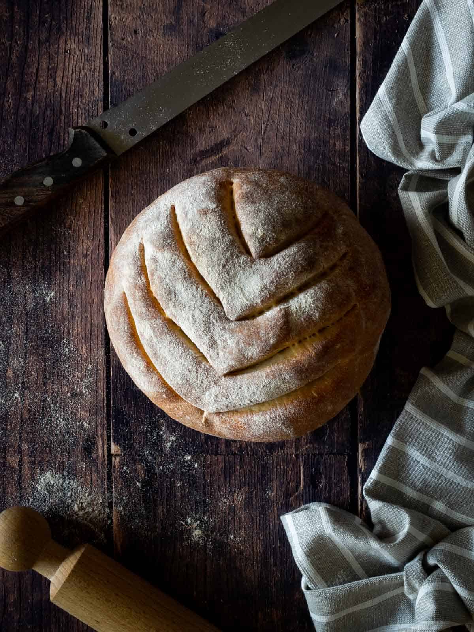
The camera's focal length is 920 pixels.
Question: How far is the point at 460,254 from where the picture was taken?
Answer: 73.3 centimetres

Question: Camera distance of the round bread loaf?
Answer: 67.3 centimetres

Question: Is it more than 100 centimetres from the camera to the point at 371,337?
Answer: no

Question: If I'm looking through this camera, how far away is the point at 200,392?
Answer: 68.7 centimetres

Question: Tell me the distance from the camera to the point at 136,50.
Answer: 79.6 centimetres

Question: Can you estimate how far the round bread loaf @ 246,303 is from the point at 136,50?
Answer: 26.9 centimetres

